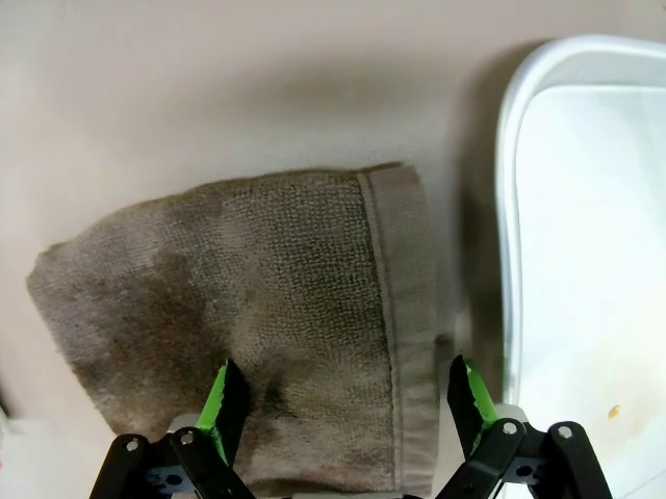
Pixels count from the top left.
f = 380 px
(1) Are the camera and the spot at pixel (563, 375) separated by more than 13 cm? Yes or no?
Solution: Yes.
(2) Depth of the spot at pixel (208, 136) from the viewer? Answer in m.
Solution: 0.128
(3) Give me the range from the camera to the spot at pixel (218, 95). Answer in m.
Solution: 0.124
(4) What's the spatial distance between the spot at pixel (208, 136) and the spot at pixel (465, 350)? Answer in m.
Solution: 0.136
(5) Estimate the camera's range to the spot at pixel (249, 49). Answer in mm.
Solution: 119
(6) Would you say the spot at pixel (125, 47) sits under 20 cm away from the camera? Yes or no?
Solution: Yes.
